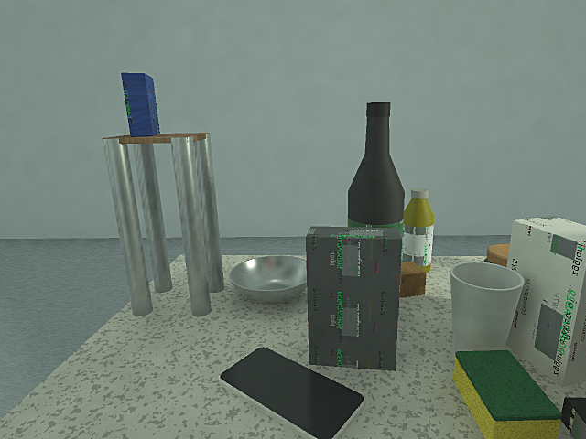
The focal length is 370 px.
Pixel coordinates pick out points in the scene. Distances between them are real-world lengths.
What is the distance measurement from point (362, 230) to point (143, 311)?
14.36 inches

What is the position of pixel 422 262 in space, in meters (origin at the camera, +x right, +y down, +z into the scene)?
(0.237, 0.080, 0.668)

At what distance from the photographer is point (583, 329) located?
1.215 feet

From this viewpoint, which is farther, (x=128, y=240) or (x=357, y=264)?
(x=128, y=240)

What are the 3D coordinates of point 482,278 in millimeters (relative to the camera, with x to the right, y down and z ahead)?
(241, 75, 459)

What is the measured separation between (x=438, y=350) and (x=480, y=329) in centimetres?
6.9

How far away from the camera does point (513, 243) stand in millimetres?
434

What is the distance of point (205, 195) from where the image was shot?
0.593 m

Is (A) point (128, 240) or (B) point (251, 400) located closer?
(B) point (251, 400)

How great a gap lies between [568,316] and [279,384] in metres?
0.311

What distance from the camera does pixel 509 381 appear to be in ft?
1.144

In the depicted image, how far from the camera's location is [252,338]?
504 mm

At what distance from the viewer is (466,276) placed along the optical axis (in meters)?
0.462

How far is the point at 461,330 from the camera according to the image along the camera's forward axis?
16.88 inches

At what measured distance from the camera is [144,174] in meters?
0.592

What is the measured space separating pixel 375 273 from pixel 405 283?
21.3 centimetres
